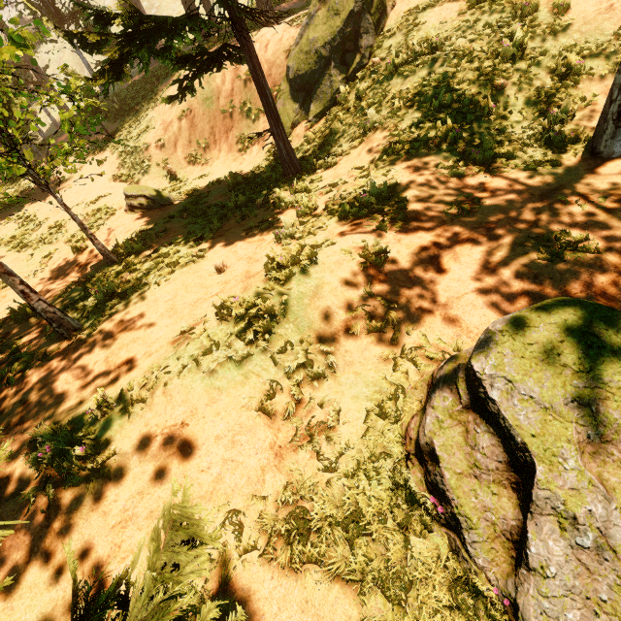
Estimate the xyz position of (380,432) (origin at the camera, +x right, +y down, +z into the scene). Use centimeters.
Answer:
(86, 149, 379)

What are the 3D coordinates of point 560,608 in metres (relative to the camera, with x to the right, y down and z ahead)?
(1.80, 2.15, 2.24)

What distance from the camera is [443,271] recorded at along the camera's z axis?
5.27 m

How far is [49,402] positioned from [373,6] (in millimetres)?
15312

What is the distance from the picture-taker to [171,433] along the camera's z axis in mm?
4301

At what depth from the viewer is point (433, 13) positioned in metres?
10.7

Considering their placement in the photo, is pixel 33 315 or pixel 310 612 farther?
pixel 33 315

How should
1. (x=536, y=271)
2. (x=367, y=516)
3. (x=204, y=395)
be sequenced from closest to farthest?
(x=367, y=516) → (x=204, y=395) → (x=536, y=271)

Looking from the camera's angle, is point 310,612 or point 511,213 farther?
point 511,213

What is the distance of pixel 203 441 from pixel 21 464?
3042 millimetres

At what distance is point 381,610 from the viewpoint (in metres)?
2.72

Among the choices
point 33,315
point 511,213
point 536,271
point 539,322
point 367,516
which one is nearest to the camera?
point 539,322

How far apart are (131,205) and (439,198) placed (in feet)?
36.4

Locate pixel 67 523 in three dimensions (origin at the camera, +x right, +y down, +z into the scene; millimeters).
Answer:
(-3076, 2696, 3930)

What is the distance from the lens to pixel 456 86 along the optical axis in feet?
28.6

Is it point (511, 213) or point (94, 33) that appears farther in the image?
point (94, 33)

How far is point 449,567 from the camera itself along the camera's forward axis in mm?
2795

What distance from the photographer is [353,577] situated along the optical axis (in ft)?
9.34

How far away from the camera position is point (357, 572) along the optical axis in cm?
288

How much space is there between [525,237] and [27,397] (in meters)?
9.48

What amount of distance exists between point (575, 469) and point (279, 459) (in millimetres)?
2923

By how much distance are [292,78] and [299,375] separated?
44.9 feet

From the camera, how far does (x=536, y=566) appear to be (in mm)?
2330
